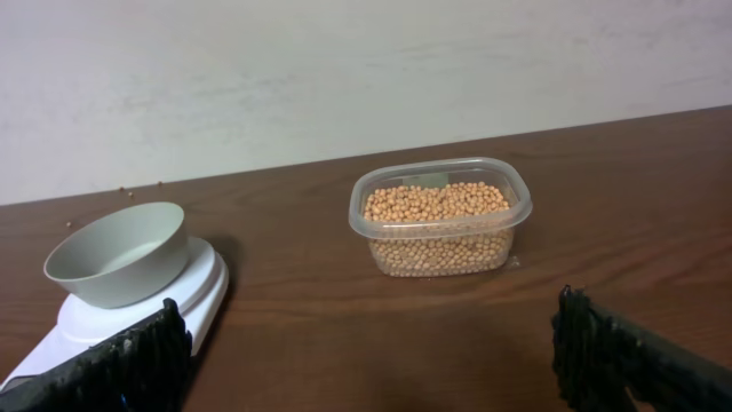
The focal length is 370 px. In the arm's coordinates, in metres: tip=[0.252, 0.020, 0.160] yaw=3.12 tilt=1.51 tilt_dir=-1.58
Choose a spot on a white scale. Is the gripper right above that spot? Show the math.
White scale: at (87, 324)
Where the gripper would land: below the picture
Gap right in the picture ≈ -0.267 m
Gap up in the picture ≈ 0.163 m
Picture right, in the arm's axes = (cos(yaw), sin(yaw)) = (cos(3.12), sin(3.12)) = (-1.000, 0.022)
Picture up, in the arm's axes = (-sin(yaw), cos(yaw)) = (-0.022, -1.000)
Move = gap right × picture right + gap up × picture up = -0.267 × (-1.000, 0.022) + 0.163 × (-0.022, -1.000) = (0.263, -0.169) m
Goal = tip + move = (0.252, 0.020) + (0.263, -0.169) = (0.515, -0.149) m
Length of the move = √(0.263² + (-0.169)²) = 0.313 m
Lined up (within 0.02 m)? 0.313 ≥ 0.02, so no
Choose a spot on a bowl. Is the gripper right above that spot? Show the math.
Bowl: at (120, 251)
Where the gripper would land: below the picture
Gap right in the picture ≈ -0.276 m
Gap up in the picture ≈ 0.246 m
Picture right, in the arm's axes = (cos(yaw), sin(yaw)) = (cos(3.12), sin(3.12)) = (-1.000, 0.022)
Picture up, in the arm's axes = (-sin(yaw), cos(yaw)) = (-0.022, -1.000)
Move = gap right × picture right + gap up × picture up = -0.276 × (-1.000, 0.022) + 0.246 × (-0.022, -1.000) = (0.271, -0.252) m
Goal = tip + move = (0.252, 0.020) + (0.271, -0.252) = (0.523, -0.232) m
Length of the move = √(0.271² + (-0.252)²) = 0.370 m
Lined up (within 0.02 m)? 0.370 ≥ 0.02, so no
